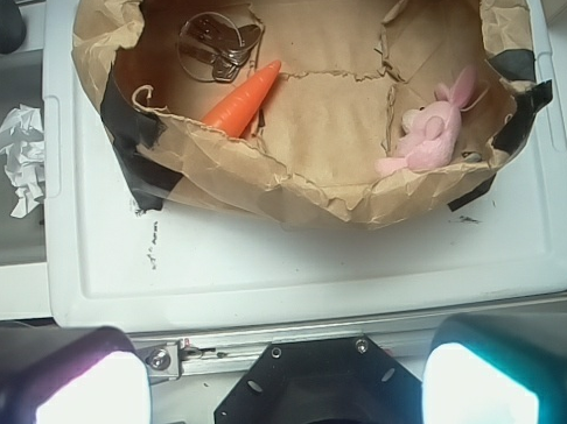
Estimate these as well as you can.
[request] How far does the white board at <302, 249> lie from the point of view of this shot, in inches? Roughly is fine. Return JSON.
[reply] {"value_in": 11}
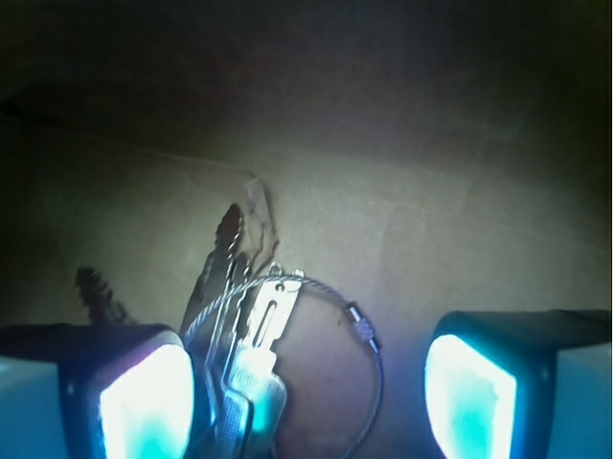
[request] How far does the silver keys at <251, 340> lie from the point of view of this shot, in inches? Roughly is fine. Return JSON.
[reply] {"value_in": 3}
